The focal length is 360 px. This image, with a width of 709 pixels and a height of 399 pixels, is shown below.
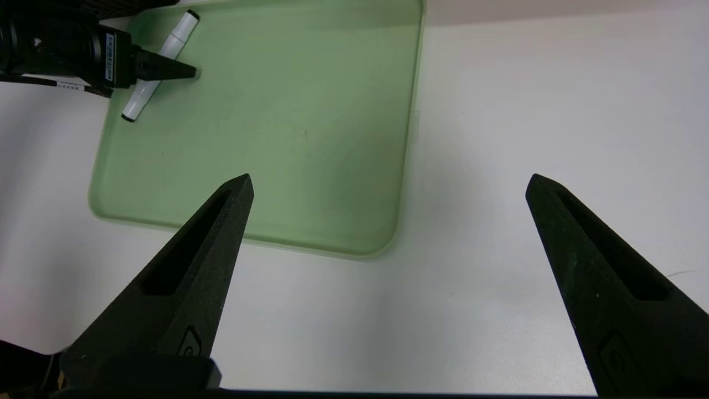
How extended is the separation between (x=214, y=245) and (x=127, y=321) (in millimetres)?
25

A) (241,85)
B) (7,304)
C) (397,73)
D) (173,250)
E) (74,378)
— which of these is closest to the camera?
(74,378)

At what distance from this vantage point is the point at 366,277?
319 millimetres

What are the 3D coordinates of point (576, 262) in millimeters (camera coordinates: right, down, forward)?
(53, 15, 87)

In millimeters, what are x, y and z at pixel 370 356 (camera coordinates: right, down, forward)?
(11, 131, 306)

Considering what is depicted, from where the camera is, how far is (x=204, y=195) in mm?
386

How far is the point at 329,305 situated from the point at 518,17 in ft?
1.010

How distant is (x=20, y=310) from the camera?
0.445 m

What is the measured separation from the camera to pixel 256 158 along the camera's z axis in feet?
1.226

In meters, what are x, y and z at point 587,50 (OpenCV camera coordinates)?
(0.191, -0.126, 0.295)

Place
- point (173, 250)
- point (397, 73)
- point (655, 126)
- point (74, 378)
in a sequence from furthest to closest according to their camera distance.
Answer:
point (397, 73), point (655, 126), point (173, 250), point (74, 378)

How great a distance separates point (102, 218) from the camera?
0.425m

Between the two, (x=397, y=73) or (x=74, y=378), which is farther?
(x=397, y=73)

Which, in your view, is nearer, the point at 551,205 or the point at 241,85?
the point at 551,205

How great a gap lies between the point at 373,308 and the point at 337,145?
0.509 ft

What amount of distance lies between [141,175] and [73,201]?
0.112 metres

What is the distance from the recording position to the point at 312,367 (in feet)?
1.047

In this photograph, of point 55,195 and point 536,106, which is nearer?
point 536,106

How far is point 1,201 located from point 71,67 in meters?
0.311

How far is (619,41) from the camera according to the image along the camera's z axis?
289mm

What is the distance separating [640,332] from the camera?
65 millimetres

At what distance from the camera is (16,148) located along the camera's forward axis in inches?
19.62

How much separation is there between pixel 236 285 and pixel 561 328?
0.287 meters
